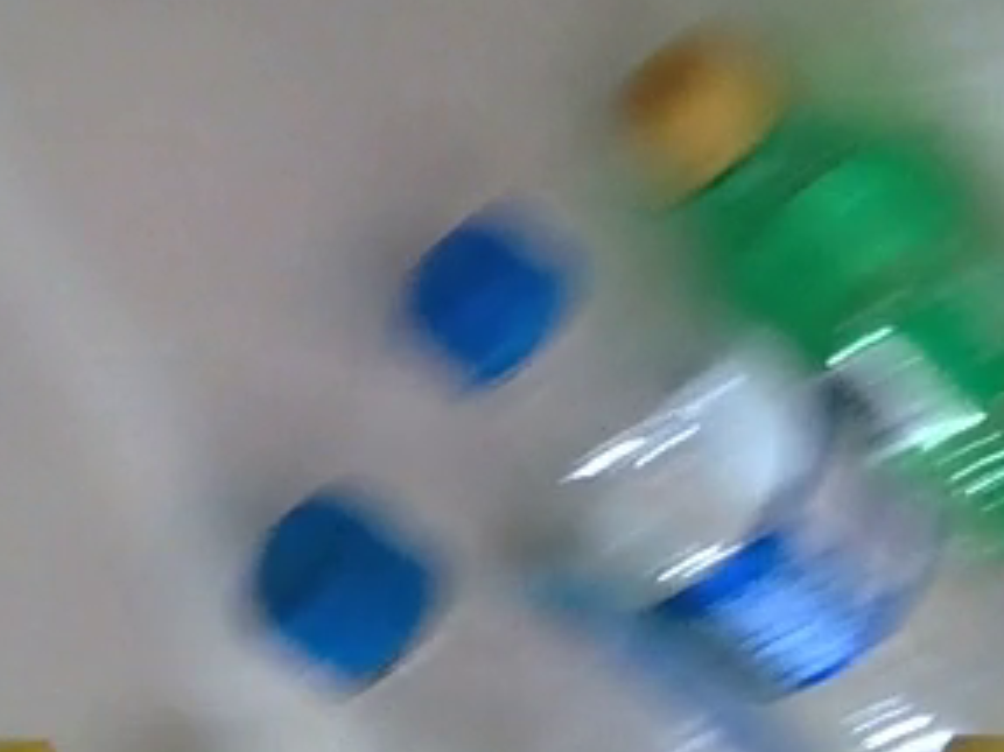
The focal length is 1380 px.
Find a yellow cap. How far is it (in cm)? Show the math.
Position in the image: (697, 106)
Edge pixels: (637, 152), (765, 56)
Apparent size = √((765 − 637)² + (152 − 56)²) = 160 px
Real size ≈ 3.3 cm
Distance = focal length × real size / apparent size = 1380 × 3.3 / 160 = 28.5 cm
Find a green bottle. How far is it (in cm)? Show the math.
Position in the image: (844, 239)
Edge pixels: (819, 362), (975, 207)
Apparent size = √((975 − 819)² + (362 − 207)²) = 220 px
Real size ≈ 4.6 cm
Distance = focal length × real size / apparent size = 1380 × 4.6 / 220 = 28.9 cm
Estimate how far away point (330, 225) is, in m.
0.274
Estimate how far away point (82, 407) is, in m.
0.248
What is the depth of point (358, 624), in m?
0.235
